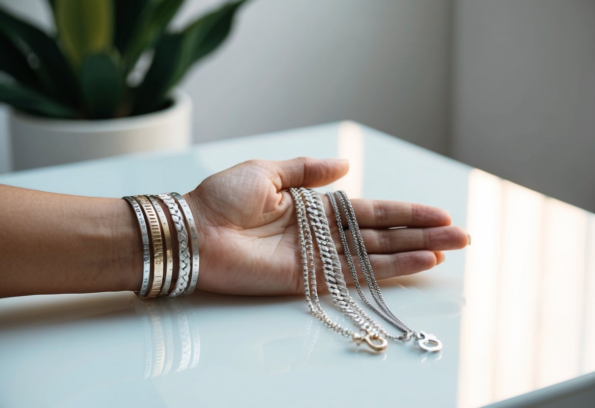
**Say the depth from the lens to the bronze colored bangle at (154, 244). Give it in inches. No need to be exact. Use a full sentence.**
In camera coordinates, the bronze colored bangle at (154, 244) has a depth of 25 in.

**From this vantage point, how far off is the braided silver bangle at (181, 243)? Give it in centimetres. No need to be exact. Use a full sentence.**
Seen from the camera, the braided silver bangle at (181, 243) lies at a depth of 63 cm.

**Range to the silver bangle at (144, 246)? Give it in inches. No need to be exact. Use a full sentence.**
From where the picture was taken, the silver bangle at (144, 246) is about 25 in away.

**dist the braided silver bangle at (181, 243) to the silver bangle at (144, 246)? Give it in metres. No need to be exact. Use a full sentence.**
The distance of the braided silver bangle at (181, 243) from the silver bangle at (144, 246) is about 0.02 m.

